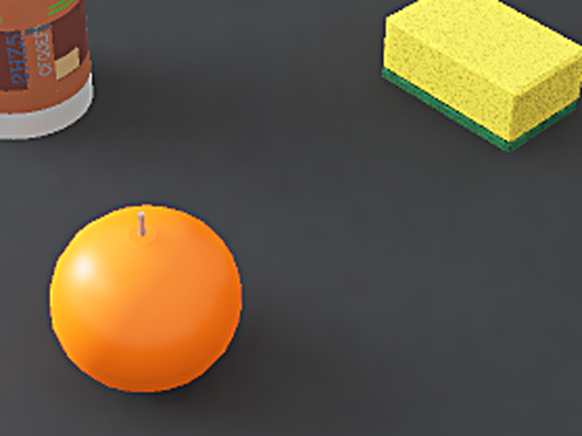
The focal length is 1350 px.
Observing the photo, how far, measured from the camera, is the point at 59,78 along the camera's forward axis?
25.33 inches

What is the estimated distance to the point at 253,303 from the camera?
1.889 ft

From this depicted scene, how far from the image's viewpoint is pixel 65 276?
1.668 feet

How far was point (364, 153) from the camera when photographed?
653 mm

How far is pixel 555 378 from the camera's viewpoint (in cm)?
54.6

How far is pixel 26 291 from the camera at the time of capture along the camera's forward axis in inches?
22.81
